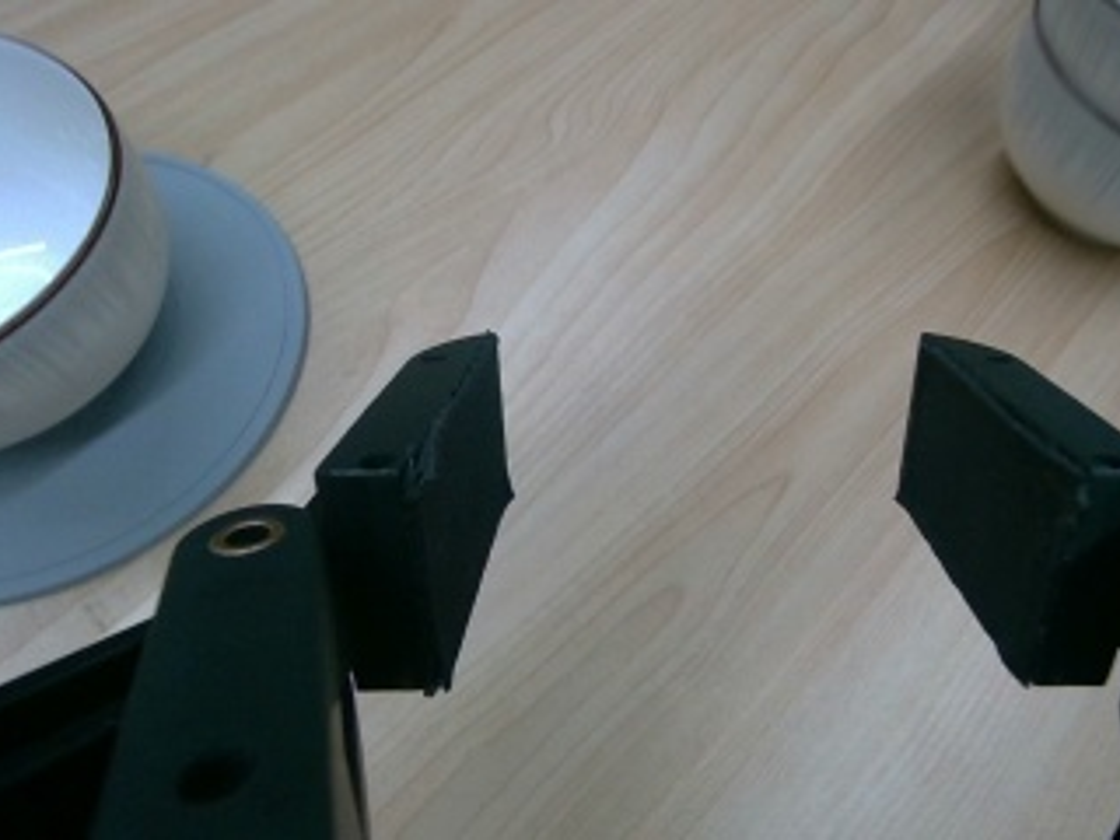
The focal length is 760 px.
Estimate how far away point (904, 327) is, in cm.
25.9
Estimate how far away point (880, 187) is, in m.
0.29
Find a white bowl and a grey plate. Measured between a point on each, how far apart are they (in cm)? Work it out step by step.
White bowl: pixel (40, 215), depth ≈ 17.3 cm
Grey plate: pixel (40, 512), depth ≈ 20.6 cm
Gap across the image ≈ 7.8 cm
Depth gap = 20.6 − 17.3 = 3.3 cm
Distance = √(gap across the image² + depth gap²) = √(7.8² + 3.3²) = 8.5 cm
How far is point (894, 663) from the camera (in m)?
0.21
